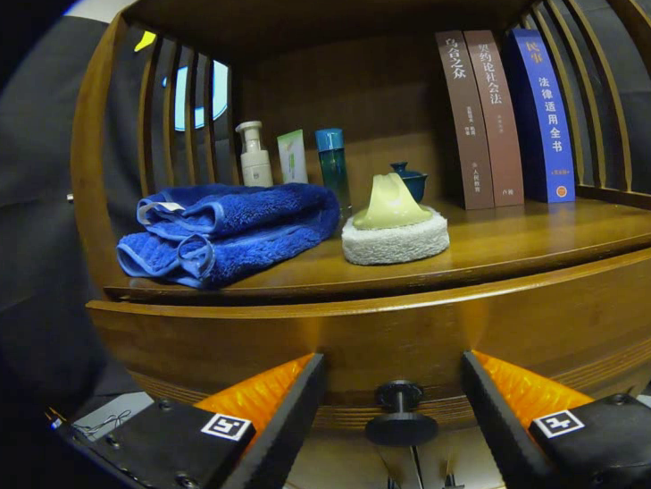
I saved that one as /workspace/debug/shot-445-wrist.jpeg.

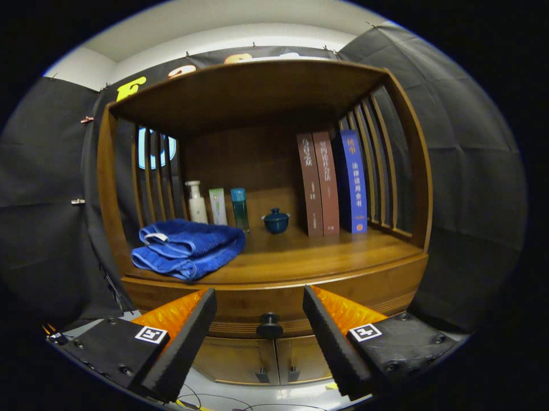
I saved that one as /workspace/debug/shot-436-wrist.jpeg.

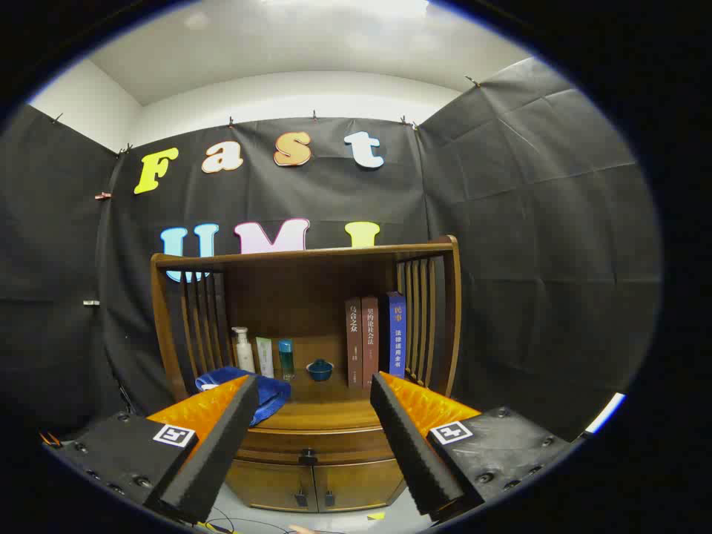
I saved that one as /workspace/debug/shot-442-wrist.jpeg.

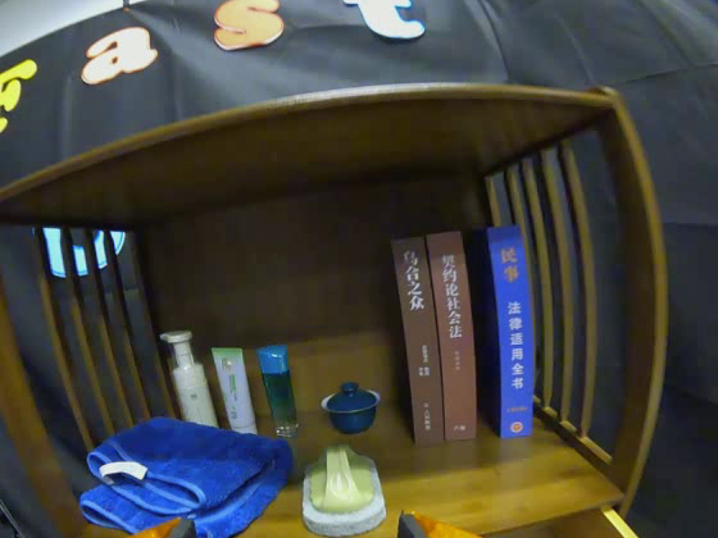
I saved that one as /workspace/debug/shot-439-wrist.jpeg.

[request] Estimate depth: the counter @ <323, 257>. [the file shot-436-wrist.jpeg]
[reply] 11.6 inches.
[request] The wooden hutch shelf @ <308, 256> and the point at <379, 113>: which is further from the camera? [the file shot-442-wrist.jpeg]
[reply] The point at <379, 113>.
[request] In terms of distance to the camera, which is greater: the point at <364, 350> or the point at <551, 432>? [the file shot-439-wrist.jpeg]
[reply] The point at <364, 350>.
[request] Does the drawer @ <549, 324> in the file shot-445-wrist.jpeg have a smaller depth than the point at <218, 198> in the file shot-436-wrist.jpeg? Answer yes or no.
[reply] Yes.
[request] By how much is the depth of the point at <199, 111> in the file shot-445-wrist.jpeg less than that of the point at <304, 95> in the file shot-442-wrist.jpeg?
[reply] 38.2 inches.
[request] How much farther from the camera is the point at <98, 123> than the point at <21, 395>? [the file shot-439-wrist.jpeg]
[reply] 27.2 inches.
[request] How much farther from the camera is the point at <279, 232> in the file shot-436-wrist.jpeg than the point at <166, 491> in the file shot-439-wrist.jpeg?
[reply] 6.5 inches.
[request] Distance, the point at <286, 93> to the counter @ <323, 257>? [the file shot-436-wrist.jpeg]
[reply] 15.0 inches.
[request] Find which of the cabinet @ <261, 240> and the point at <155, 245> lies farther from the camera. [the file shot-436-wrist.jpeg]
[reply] The cabinet @ <261, 240>.
